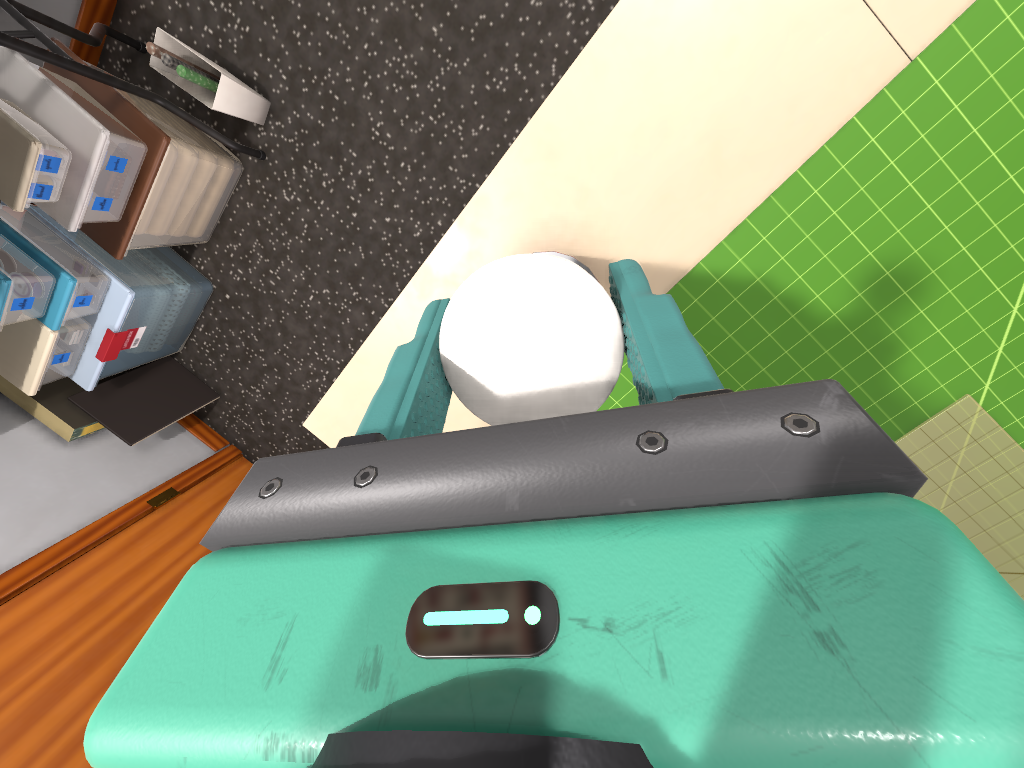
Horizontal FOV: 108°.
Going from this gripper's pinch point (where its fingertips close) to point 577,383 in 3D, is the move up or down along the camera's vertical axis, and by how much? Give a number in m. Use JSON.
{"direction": "down", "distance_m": 0.032}

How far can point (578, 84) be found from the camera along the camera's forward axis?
326mm

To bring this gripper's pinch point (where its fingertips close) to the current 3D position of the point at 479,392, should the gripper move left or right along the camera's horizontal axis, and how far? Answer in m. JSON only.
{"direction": "left", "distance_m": 0.019}

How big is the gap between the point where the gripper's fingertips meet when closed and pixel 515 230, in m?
0.253

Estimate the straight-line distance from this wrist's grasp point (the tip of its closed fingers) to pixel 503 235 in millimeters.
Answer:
254

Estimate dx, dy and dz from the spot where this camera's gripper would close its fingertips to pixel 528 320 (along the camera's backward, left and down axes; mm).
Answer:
(32, 3, 12)

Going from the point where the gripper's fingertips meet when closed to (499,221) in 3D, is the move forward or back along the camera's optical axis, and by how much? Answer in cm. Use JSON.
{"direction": "forward", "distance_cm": 22.2}

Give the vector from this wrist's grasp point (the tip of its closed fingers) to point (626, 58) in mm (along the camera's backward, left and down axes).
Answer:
(-166, -89, -243)

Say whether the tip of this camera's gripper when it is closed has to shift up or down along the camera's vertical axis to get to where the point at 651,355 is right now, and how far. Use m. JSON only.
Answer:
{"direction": "down", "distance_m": 0.025}

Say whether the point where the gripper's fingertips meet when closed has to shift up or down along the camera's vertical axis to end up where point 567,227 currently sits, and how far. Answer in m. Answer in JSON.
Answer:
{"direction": "up", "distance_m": 0.120}

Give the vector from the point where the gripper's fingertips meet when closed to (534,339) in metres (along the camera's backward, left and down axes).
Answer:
(0.031, 0.001, 0.018)

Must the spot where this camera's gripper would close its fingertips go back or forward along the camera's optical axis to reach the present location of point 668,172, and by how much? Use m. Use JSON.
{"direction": "forward", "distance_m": 0.189}

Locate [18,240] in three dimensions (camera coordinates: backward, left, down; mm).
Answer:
(-976, 1290, -375)

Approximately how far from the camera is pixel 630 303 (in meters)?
0.113

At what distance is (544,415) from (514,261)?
5.1cm

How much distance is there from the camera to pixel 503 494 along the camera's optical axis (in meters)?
0.058

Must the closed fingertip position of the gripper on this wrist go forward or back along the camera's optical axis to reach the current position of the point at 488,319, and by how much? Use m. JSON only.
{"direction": "back", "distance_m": 0.031}

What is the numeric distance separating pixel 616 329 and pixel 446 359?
0.182 ft

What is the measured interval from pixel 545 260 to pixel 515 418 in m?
0.052

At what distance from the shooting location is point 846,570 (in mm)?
40
